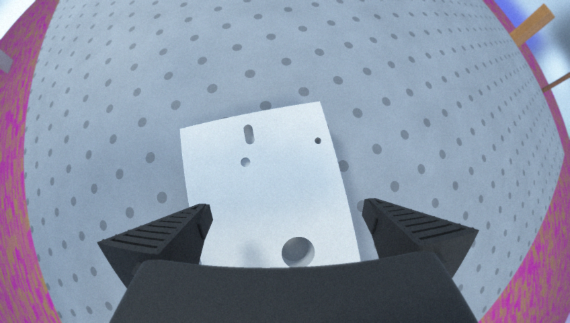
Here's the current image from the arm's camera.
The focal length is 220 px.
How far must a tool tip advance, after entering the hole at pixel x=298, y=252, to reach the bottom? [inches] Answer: 0.8
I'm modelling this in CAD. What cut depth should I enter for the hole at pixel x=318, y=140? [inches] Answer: 0.3
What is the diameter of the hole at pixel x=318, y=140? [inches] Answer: 0.2
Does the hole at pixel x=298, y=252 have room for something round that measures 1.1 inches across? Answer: Nope.
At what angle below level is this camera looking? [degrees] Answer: 77
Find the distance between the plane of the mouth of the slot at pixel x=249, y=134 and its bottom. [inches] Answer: 0.3
